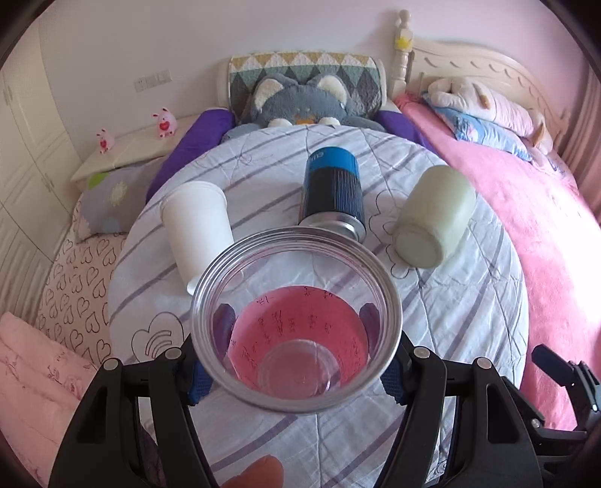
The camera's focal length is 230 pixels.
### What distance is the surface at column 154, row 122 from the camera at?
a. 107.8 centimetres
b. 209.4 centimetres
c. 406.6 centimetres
a

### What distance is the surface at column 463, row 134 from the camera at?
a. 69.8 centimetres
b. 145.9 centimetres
a

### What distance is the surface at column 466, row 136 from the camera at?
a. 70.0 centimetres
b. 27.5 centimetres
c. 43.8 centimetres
a

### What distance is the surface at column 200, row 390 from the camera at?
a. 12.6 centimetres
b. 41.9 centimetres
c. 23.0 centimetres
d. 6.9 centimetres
d

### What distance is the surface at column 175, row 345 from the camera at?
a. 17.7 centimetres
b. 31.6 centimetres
a

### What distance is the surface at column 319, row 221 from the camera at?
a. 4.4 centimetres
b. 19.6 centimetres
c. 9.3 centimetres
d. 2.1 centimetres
b

